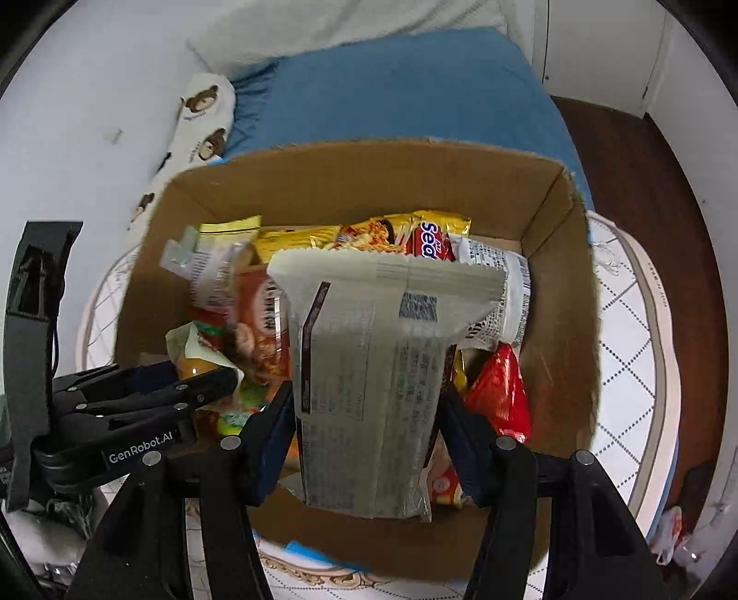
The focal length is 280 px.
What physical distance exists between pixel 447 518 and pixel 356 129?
883 mm

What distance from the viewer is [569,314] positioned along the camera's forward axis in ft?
0.47

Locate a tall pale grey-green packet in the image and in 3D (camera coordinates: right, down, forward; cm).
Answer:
[378, 360], at (0.4, 1.5, 8.8)

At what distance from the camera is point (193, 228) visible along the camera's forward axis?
24.6 centimetres

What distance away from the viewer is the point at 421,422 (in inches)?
3.57

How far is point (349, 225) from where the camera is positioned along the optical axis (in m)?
0.25

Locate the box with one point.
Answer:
(563, 323)

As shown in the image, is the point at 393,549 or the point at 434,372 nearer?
the point at 434,372

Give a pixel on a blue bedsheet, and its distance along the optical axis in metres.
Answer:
(406, 93), 0.699 metres

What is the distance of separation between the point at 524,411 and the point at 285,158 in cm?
24.3

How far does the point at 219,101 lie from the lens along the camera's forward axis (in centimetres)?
84.6

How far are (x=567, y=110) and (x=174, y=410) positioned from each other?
185.0cm

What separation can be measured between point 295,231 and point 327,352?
188 millimetres

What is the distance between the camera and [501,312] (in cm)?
18.2

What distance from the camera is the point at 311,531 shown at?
13.5 cm

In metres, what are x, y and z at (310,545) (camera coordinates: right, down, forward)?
(-0.032, 0.133, 0.120)

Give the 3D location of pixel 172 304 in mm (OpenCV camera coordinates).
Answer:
(-193, -7, 235)

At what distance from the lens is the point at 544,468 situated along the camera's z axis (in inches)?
2.45

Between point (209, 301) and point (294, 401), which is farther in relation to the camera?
point (209, 301)

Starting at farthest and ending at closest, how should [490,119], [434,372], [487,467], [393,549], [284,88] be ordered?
1. [284,88]
2. [490,119]
3. [393,549]
4. [434,372]
5. [487,467]
